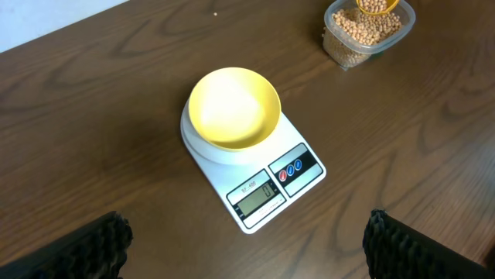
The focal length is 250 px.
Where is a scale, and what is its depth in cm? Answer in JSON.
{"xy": [260, 177], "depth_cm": 35.6}
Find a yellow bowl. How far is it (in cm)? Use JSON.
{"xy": [234, 101], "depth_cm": 37.3}
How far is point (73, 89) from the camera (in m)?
0.403
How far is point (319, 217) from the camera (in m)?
0.362
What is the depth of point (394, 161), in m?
0.409
